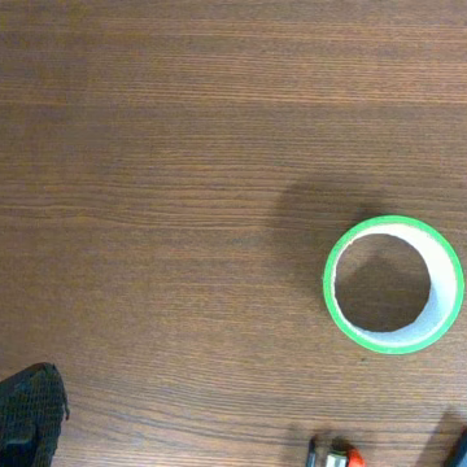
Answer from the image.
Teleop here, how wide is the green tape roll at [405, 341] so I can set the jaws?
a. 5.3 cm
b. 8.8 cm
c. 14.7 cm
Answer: b. 8.8 cm
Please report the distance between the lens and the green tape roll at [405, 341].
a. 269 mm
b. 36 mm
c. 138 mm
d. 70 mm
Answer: a. 269 mm
